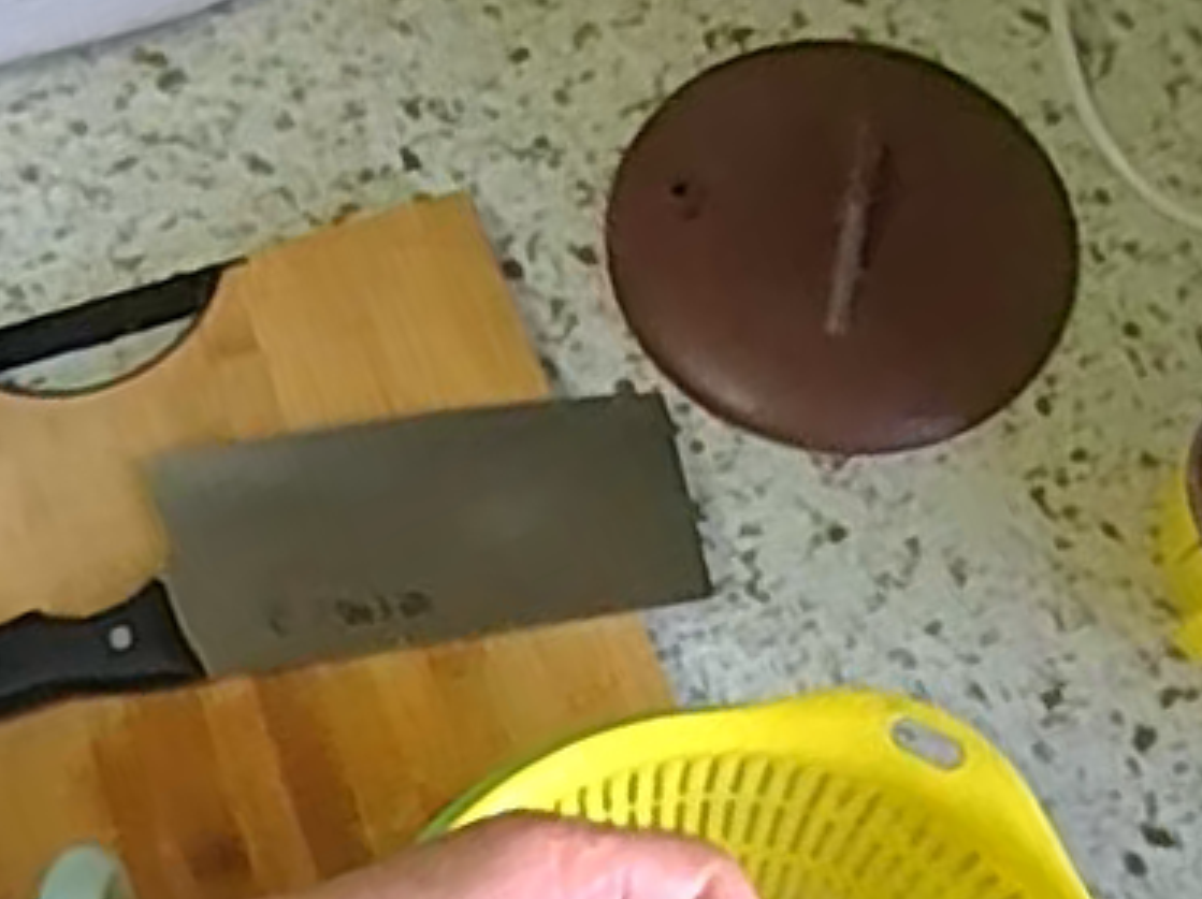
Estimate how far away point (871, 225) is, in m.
0.635
